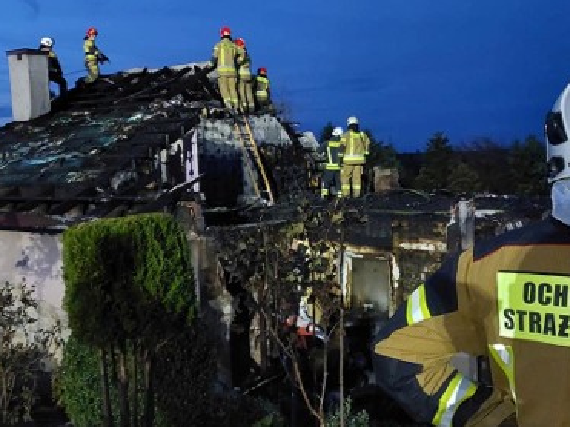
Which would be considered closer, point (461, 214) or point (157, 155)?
point (461, 214)

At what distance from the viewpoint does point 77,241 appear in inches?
248

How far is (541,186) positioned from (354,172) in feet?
32.4

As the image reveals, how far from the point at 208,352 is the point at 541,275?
582 cm

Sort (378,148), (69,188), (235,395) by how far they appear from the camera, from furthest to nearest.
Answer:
(378,148), (69,188), (235,395)

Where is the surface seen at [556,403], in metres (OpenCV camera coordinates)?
(0.71, 0.49, 1.69)

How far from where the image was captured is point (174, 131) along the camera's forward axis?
11047mm

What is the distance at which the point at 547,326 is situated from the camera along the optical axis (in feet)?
5.65

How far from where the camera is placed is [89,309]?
6.35m

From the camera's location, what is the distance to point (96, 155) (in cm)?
1078

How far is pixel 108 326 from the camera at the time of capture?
6.32 metres

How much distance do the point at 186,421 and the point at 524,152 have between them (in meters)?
17.6

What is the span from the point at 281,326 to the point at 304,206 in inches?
57.6

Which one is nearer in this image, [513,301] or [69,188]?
[513,301]

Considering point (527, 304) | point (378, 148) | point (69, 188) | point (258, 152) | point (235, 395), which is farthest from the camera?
point (378, 148)

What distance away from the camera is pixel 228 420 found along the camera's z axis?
286 inches

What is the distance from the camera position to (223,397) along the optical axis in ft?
24.8

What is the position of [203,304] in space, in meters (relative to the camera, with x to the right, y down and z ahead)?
(-1.09, 1.23, 8.88)

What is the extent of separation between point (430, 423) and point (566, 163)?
824 mm

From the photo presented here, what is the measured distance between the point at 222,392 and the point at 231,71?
320 inches

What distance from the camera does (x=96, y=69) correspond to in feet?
54.1

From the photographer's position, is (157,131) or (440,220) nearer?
(440,220)

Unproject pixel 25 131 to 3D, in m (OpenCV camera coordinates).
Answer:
(-5.21, -1.65, 13.38)
